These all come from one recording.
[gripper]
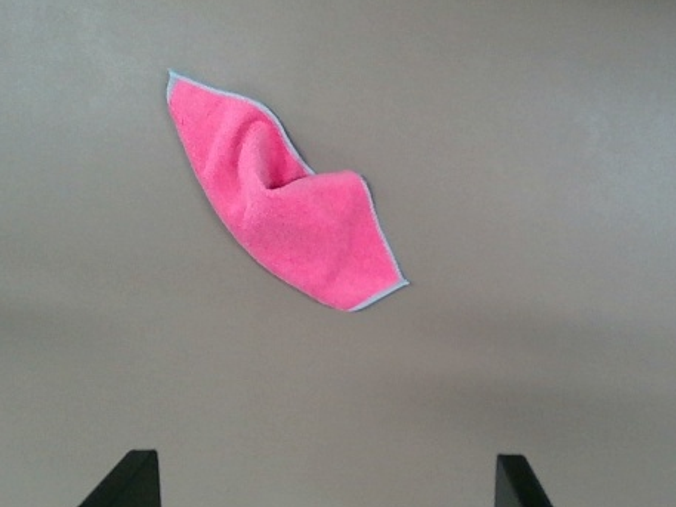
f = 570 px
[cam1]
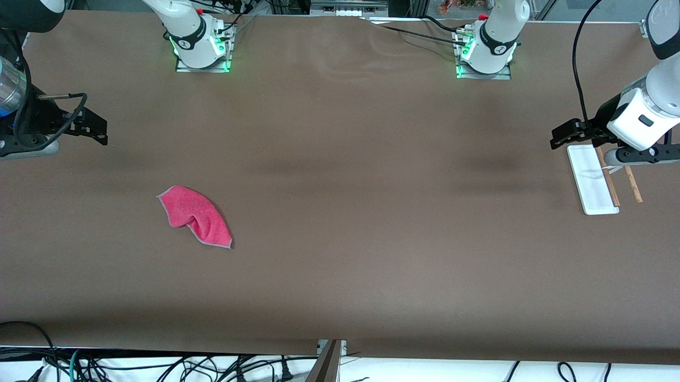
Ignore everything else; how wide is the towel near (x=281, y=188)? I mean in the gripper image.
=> 3.9 inches.
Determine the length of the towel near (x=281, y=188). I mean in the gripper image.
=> 10.6 inches.
